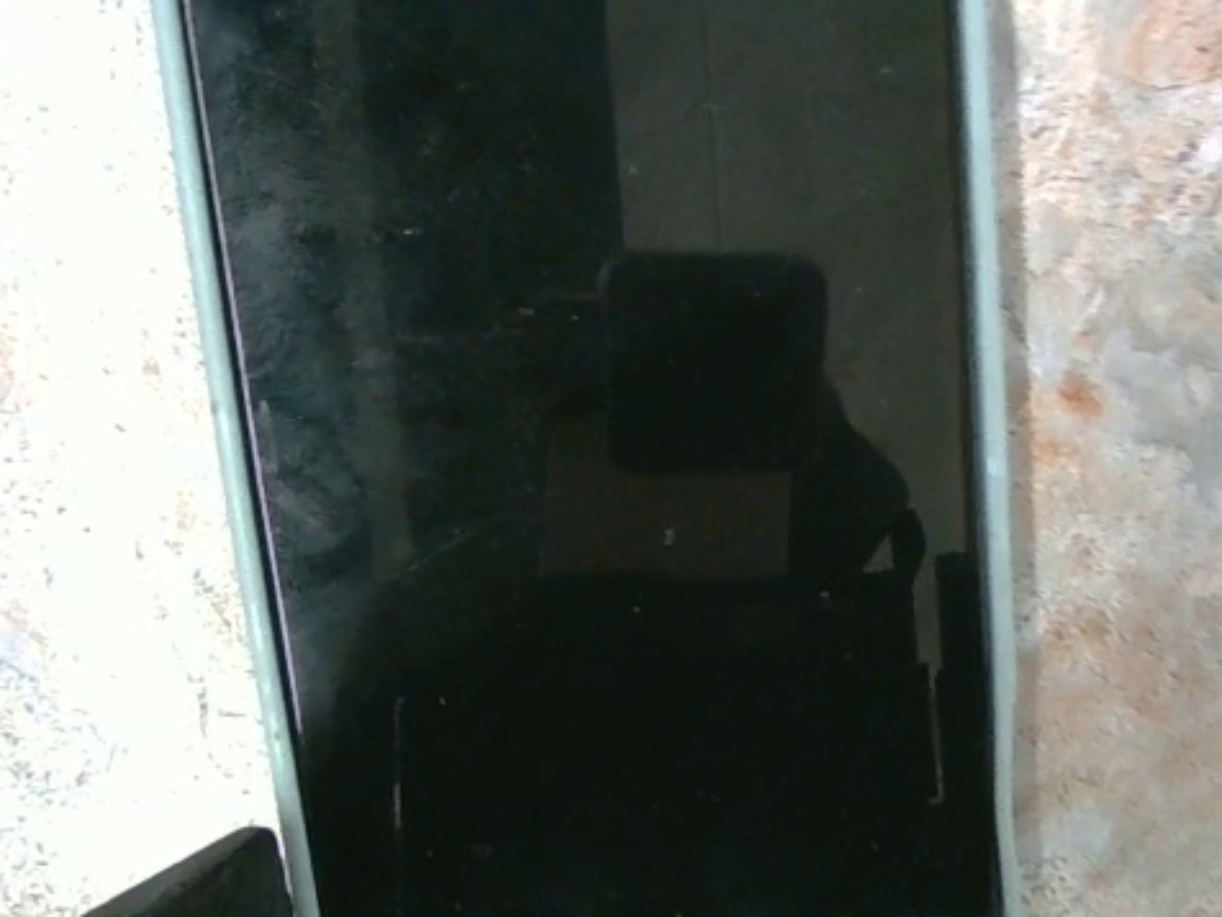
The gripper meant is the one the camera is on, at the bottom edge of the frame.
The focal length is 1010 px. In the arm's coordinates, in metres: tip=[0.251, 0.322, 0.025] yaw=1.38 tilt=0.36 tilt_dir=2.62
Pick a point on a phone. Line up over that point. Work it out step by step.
Phone: pixel (589, 211)
Spot straight below the gripper: (761, 817)
Offset right in the picture ≈ -0.016 m
Offset up in the picture ≈ 0.064 m
Picture right, in the arm's axes = (cos(yaw), sin(yaw)) = (cos(1.38), sin(1.38)) = (0.190, 0.982)
Picture up, in the arm's axes = (-sin(yaw), cos(yaw)) = (-0.982, 0.190)
Move = offset right × picture right + offset up × picture up = -0.016 × (0.190, 0.982) + 0.064 × (-0.982, 0.190) = (-0.066, -0.004) m
New position = tip + move = (0.251, 0.322) + (-0.066, -0.004) = (0.185, 0.318) m
Length of the move = √((-0.066)² + (-0.004)²) = 0.066 m
Already lined up (within 0.02 m)? 0.066 ≥ 0.02, so no
